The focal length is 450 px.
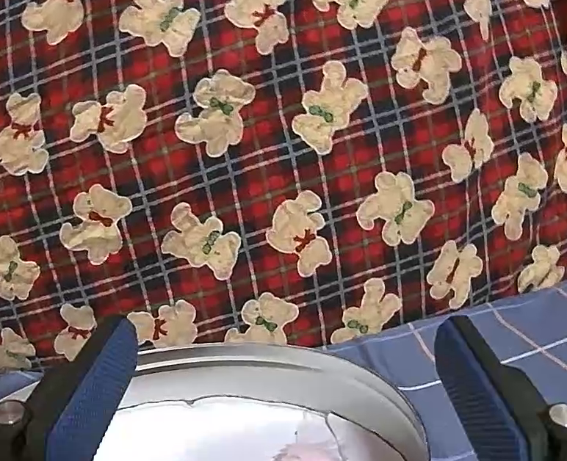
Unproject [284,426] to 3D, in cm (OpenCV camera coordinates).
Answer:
(0.1, 13.8, 29.5)

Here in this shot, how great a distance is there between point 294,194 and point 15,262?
0.923ft

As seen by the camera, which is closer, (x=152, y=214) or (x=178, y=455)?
(x=178, y=455)

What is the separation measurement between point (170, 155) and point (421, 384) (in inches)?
11.40

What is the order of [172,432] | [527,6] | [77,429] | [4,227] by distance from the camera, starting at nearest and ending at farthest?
[77,429] → [172,432] → [4,227] → [527,6]

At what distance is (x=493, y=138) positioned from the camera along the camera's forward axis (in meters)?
0.426

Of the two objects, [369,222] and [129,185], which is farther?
[369,222]

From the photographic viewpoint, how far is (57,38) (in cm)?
34.4

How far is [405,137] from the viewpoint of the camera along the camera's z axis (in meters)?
0.413

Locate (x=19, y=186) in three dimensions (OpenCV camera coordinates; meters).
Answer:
(-0.246, -0.038, 0.368)

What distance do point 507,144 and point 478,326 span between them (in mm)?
190

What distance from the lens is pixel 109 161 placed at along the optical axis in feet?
1.247

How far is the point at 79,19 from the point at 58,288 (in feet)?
0.836

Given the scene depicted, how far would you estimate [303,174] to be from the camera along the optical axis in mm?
415

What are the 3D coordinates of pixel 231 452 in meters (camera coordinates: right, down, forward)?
(-0.034, 0.150, 0.277)

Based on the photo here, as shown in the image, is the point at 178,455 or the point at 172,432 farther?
the point at 172,432

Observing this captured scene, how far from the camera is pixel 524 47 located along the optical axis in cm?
41.2

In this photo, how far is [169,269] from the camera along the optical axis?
1.365 ft

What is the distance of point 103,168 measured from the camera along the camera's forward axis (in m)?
0.381

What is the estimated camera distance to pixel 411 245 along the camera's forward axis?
1.424ft

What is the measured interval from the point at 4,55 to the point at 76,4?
0.084 m

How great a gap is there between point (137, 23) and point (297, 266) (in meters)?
0.272

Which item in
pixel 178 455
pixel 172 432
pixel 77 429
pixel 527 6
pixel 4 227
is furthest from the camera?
pixel 527 6
